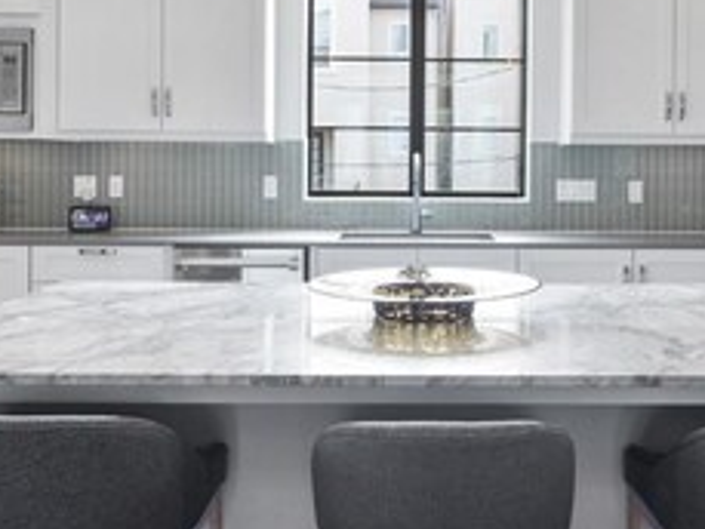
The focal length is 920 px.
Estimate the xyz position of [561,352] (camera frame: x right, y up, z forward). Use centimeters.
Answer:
(41, -16, 175)

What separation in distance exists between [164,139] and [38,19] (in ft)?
2.57

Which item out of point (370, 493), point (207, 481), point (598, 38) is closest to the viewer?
point (370, 493)

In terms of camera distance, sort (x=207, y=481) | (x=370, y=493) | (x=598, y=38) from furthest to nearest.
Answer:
(x=598, y=38) → (x=207, y=481) → (x=370, y=493)

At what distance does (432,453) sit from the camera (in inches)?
58.6

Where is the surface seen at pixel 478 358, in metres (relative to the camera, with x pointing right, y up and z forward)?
(0.24, -0.17, 1.72)

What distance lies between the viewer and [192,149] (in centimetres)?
461

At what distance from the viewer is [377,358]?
1.72 m

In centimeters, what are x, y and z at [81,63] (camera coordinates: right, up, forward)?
(-124, 94, 426)

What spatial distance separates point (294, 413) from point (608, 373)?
2.32 feet

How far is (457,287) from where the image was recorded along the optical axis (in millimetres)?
2098

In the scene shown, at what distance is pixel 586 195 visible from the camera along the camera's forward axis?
4496 mm

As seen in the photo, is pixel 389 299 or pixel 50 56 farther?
pixel 50 56

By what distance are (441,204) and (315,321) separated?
8.47ft

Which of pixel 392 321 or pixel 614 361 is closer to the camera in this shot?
pixel 614 361

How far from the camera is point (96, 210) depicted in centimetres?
433

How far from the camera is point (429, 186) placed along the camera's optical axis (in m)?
4.70

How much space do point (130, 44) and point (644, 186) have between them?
2.57 metres

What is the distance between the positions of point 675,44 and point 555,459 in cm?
307

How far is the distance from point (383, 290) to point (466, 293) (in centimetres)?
18

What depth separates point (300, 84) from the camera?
4.50 metres

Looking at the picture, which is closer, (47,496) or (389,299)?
(47,496)

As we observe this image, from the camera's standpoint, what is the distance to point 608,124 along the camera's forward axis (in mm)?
4118
